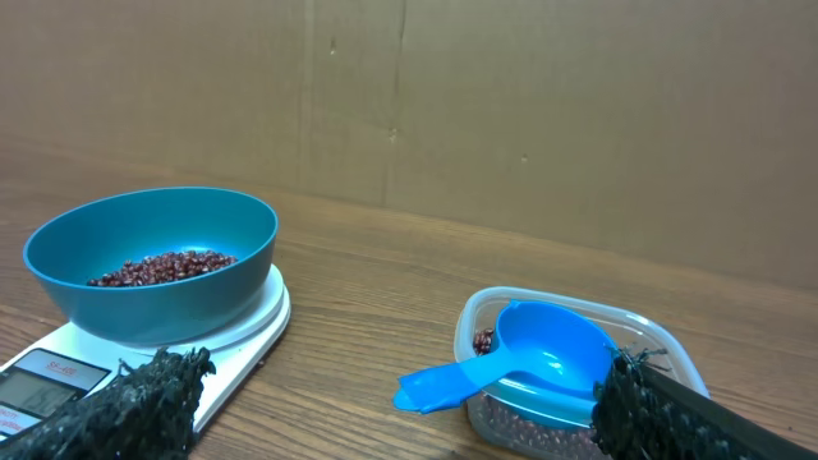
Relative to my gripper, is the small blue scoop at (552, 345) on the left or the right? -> Right
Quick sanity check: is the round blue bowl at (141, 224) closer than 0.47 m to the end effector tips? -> Yes
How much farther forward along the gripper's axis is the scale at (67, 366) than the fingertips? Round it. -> 6 in
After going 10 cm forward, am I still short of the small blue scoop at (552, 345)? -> Yes
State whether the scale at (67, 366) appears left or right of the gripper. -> Left
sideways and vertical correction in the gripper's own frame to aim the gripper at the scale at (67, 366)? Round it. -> Left by 9 in, down by 5 in
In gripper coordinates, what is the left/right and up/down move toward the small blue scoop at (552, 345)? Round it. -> Right by 4 in, down by 6 in
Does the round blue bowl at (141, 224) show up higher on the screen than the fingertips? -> Yes
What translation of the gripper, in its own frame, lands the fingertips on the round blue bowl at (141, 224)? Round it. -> Left by 10 in, down by 3 in, forward by 11 in
